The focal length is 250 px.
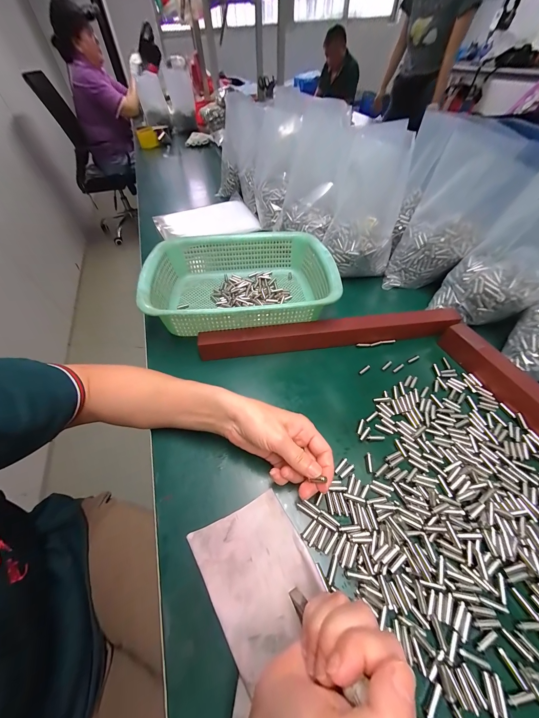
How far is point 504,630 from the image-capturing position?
0.207 meters

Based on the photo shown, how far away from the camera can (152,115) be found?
1.207 metres

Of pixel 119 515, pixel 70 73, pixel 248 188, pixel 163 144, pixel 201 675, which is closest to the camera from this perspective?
pixel 201 675

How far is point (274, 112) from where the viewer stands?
526mm

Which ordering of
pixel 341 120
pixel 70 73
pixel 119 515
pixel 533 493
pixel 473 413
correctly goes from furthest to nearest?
1. pixel 70 73
2. pixel 341 120
3. pixel 119 515
4. pixel 473 413
5. pixel 533 493

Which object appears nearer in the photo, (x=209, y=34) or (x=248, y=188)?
(x=248, y=188)

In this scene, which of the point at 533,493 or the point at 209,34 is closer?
the point at 533,493

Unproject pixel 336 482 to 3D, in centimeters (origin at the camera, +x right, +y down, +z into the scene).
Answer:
(7.1, 13.4, 27.2)

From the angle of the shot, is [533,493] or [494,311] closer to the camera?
[533,493]

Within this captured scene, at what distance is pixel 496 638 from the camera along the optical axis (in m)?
0.205

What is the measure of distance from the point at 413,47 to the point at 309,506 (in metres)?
2.174

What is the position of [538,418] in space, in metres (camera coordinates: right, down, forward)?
(0.324, 0.071, 0.310)

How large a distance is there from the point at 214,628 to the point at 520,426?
39.1 cm

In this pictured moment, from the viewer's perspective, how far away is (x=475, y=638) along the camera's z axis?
8.08 inches

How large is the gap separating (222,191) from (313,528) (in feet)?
2.902

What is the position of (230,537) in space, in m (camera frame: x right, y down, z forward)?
(-0.038, 0.171, 0.240)

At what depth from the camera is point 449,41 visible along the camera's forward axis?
4.149ft

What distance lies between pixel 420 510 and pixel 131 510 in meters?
0.396

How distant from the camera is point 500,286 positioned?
358 millimetres

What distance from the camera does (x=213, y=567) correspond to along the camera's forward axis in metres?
0.227

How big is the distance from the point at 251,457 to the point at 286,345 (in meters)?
0.168

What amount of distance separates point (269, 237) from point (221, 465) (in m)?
0.402

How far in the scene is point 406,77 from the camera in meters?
1.373
